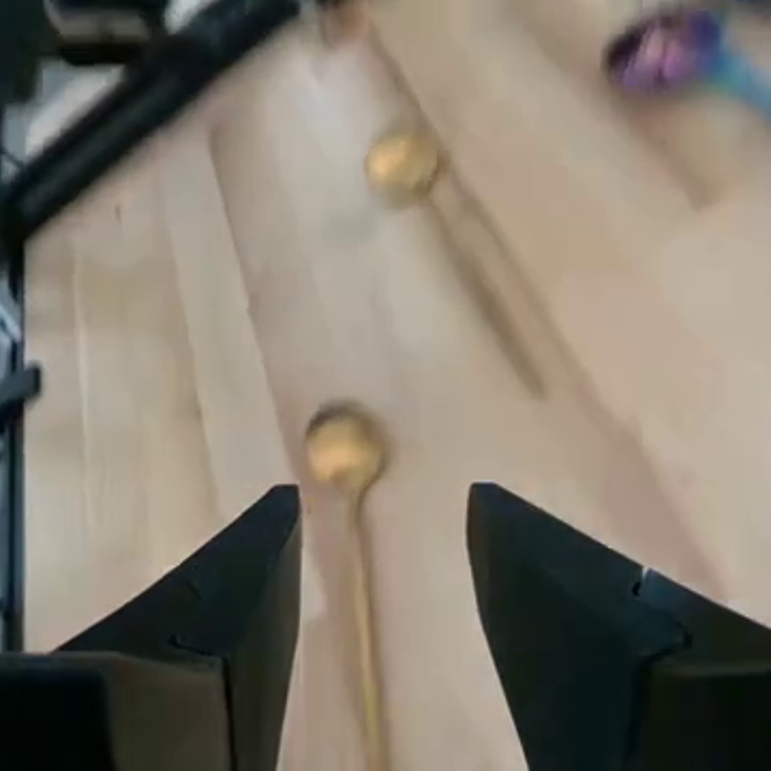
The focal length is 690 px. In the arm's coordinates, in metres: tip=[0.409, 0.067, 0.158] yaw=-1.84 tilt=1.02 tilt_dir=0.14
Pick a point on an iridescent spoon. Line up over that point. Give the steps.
Iridescent spoon: pixel (669, 54)
Going straight down, the gripper lands at: (630, 660)
Offset right in the image ~ 0.072 m
Offset up in the image ~ 0.244 m
Image right, in the arm's axes = (cos(yaw), sin(yaw)) = (cos(-1.84), sin(-1.84)) = (-0.266, -0.964)
Image up, in the arm's axes = (-sin(yaw), cos(yaw)) = (0.964, -0.266)
Move = offset right * image right + offset up * image up = 0.072 * (-0.266, -0.964) + 0.244 * (0.964, -0.266) = (0.216, -0.134) m
New position = tip + move = (0.409, 0.067) + (0.216, -0.134) = (0.625, -0.067) m
Distance to move = sqrt(0.216**2 + (-0.134)**2) = 0.254 m
Lined up before the move (within 0.02 m)? 0.254 >= 0.02, so no
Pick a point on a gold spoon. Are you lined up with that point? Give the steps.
Gold spoon: pixel (345, 440)
Going straight down, the gripper lands at: (630, 660)
Offset right in the image ~ -0.095 m
Offset up in the image ~ 0.096 m
Image right, in the arm's axes = (cos(yaw), sin(yaw)) = (cos(-1.84), sin(-1.84)) = (-0.266, -0.964)
Image up, in the arm's axes = (-sin(yaw), cos(yaw)) = (0.964, -0.266)
Move = offset right * image right + offset up * image up = -0.095 * (-0.266, -0.964) + 0.096 * (0.964, -0.266) = (0.118, 0.066) m
New position = tip + move = (0.409, 0.067) + (0.118, 0.066) = (0.527, 0.133) m
Distance to move = sqrt(0.118**2 + 0.066**2) = 0.135 m
Lined up (within 0.02 m)? 0.135 >= 0.02, so no
